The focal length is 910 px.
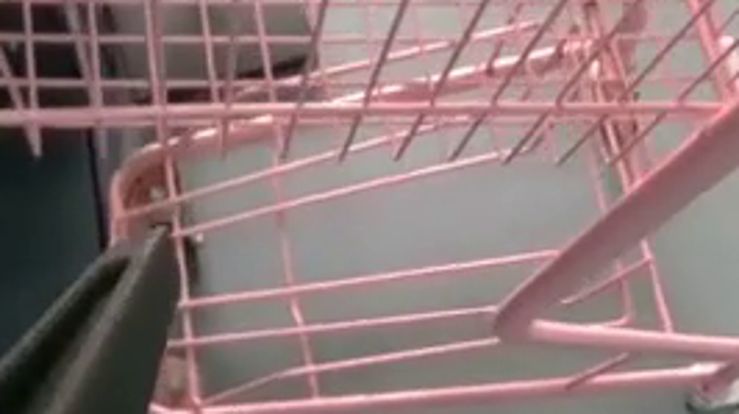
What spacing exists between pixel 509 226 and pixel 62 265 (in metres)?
0.472

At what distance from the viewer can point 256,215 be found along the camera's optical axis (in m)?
0.980

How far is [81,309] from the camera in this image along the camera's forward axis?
105 millimetres

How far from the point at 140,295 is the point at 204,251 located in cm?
91.7

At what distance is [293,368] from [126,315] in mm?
862

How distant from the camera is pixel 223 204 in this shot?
1.033m

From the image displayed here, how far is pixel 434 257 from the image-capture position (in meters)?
1.022

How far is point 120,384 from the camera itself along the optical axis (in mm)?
101

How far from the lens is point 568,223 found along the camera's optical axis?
3.405ft

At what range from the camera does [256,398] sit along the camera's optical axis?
3.073ft

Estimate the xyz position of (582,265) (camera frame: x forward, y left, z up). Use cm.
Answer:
(49.0, -11.6, -3.2)

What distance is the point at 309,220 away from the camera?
103.5 centimetres

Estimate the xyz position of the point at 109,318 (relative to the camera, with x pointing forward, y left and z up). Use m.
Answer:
(0.101, 0.028, -0.012)

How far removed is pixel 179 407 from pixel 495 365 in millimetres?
328

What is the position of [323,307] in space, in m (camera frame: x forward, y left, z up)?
(0.988, 0.047, -0.110)

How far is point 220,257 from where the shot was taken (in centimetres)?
100.9
